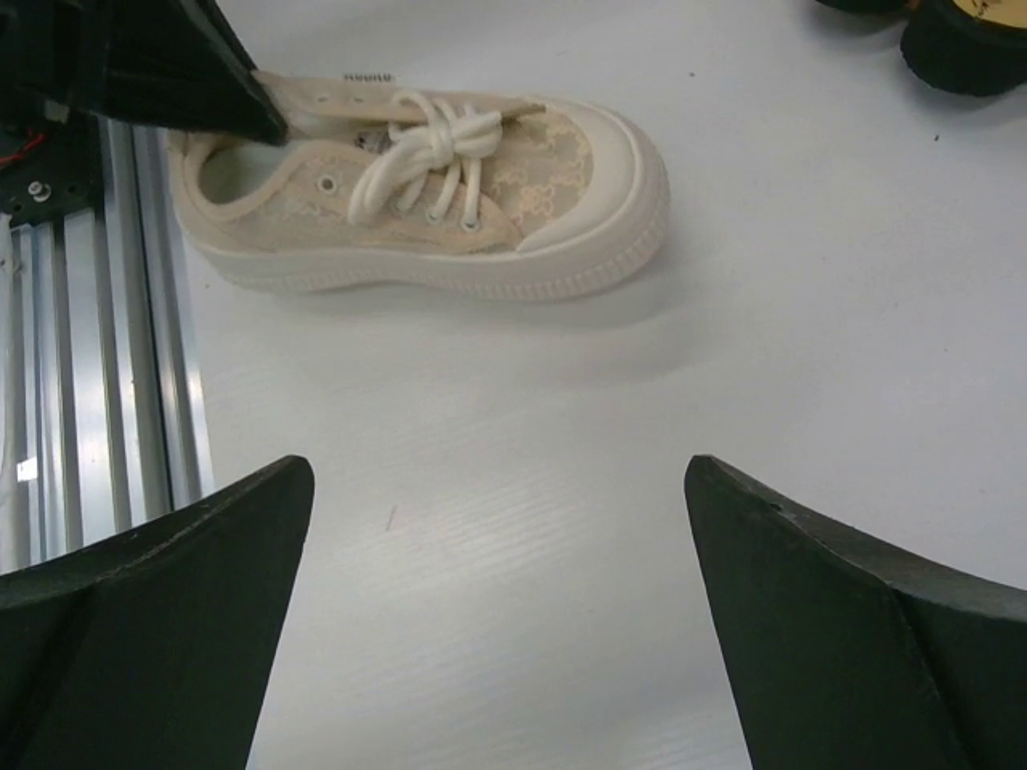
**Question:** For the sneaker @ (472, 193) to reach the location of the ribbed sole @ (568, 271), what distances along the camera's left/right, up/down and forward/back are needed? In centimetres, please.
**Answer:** 4.3 centimetres to the right, 3.1 centimetres down and 1.7 centimetres forward

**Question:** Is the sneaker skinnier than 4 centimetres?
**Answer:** no

